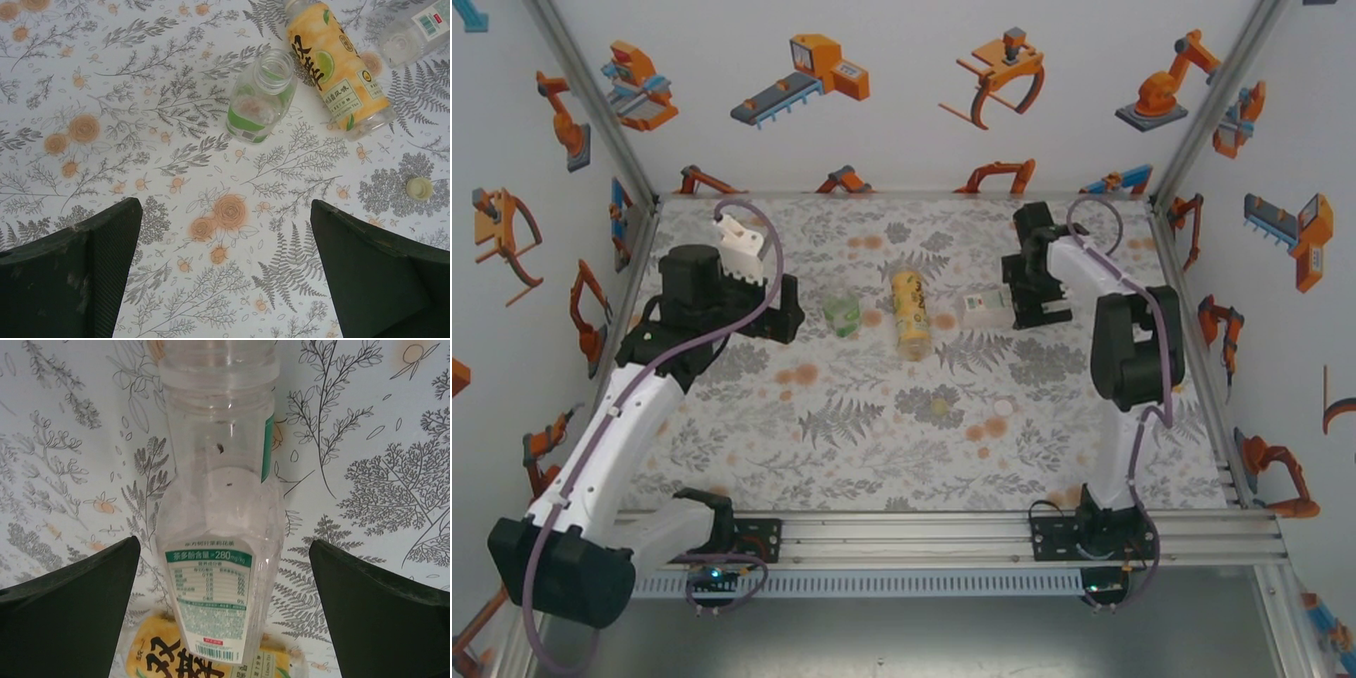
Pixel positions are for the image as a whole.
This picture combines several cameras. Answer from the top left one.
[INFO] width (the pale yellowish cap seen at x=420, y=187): 3.7 centimetres
